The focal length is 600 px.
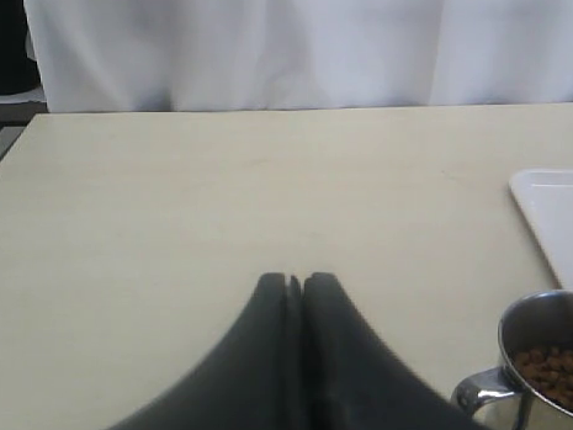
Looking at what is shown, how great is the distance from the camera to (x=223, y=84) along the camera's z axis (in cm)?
64.4

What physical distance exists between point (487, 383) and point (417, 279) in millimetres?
162

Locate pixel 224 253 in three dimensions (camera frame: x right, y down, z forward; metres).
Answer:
(-0.045, 0.028, 0.449)

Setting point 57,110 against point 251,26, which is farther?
point 57,110

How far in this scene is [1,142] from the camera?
3.014 feet

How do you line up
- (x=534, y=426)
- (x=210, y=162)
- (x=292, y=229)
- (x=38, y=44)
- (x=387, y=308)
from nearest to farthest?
1. (x=534, y=426)
2. (x=387, y=308)
3. (x=292, y=229)
4. (x=210, y=162)
5. (x=38, y=44)

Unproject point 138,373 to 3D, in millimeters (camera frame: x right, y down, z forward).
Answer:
(-85, 91, 359)

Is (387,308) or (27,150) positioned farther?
(27,150)

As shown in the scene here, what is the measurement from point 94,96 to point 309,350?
0.609 m

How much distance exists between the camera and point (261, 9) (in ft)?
1.956

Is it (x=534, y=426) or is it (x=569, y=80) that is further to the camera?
(x=569, y=80)

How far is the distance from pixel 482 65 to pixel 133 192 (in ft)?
1.263

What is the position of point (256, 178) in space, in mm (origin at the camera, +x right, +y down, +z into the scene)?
(-26, -33, 539)

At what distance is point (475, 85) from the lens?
65.0 centimetres

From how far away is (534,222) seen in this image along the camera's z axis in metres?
0.465

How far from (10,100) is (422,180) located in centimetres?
48.4

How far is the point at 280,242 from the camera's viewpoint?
0.460 meters

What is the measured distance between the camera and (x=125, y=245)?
0.460 metres

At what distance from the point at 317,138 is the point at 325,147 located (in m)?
0.020

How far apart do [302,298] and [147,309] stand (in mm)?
314

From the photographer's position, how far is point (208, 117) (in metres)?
0.646

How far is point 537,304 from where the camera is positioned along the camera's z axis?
299 mm

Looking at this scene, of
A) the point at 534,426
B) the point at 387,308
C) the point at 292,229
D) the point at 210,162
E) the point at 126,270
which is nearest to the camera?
the point at 534,426
